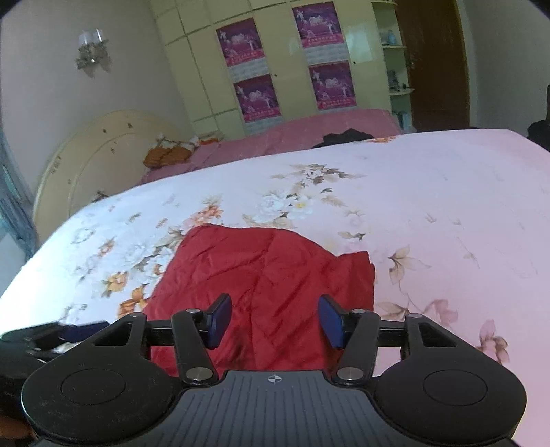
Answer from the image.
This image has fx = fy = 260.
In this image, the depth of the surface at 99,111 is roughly 127cm.
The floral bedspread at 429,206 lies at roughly 36cm from the camera.
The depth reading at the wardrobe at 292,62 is 188cm.
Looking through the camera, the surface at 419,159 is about 48cm away.
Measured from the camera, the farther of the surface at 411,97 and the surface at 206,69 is the surface at 411,97.
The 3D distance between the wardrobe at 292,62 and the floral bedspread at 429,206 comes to 213cm.
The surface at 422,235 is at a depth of 32cm.
